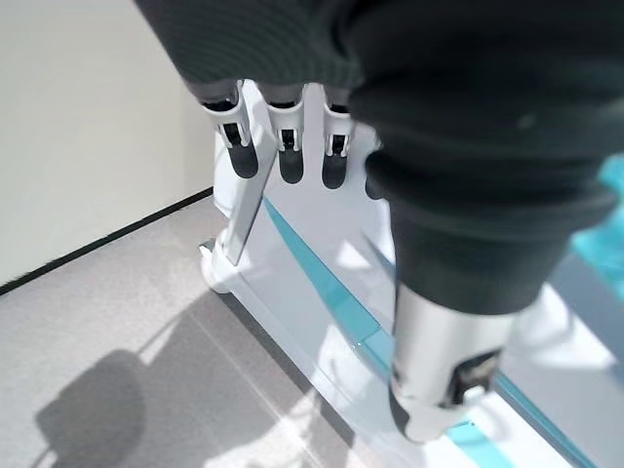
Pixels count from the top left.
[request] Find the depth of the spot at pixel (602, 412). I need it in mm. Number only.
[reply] 167
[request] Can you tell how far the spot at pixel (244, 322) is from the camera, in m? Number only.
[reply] 0.619
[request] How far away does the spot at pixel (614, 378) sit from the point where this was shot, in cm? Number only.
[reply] 15.3
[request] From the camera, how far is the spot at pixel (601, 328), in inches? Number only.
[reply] 5.7
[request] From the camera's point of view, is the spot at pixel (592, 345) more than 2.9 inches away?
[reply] Yes.
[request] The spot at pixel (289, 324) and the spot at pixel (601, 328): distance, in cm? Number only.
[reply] 30.0
